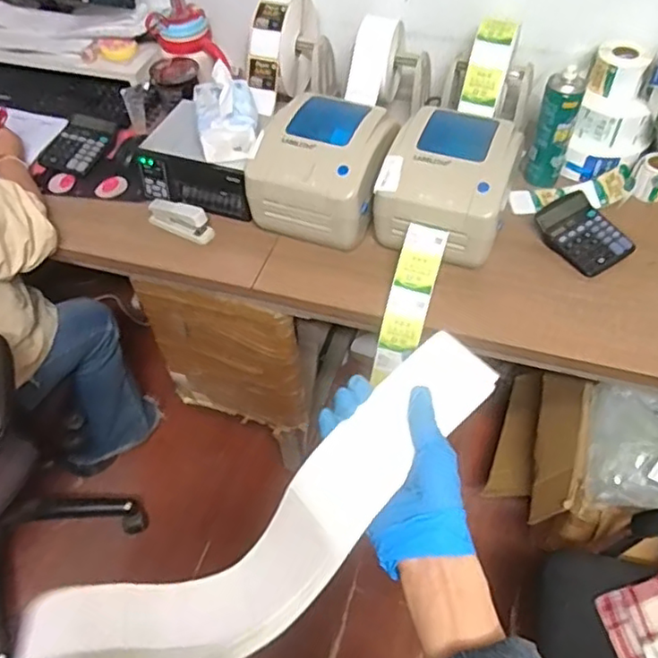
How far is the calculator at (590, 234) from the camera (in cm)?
107.2
